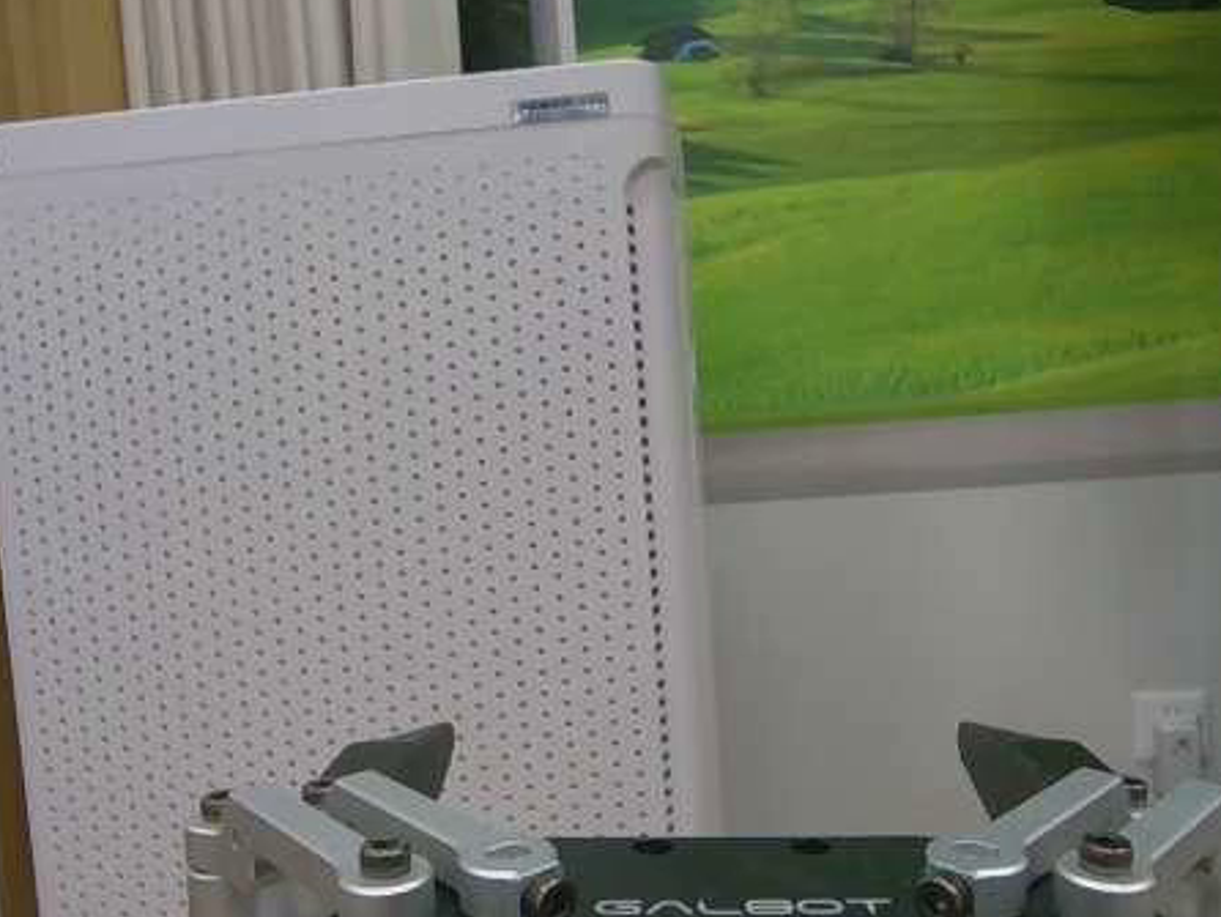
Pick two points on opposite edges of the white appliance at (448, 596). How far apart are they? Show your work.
Physical span ≈ 56.1 cm
Endpoints: (13, 643), (701, 570)
Span in the image = √((701 − 13)² + (643 − 570)²) = 692 px
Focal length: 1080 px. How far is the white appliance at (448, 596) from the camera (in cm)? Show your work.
Distance from the camera = focal length × physical span / span in the image = 1080 × 56.1 / 692 = 87.6 cm
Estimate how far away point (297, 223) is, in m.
0.808
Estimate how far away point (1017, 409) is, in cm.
127.1
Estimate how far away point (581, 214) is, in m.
0.784
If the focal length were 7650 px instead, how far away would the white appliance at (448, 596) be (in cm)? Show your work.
Distance from the camera = focal length × physical span / span in the image = 7650 × 56.1 / 692 = 620.2 cm
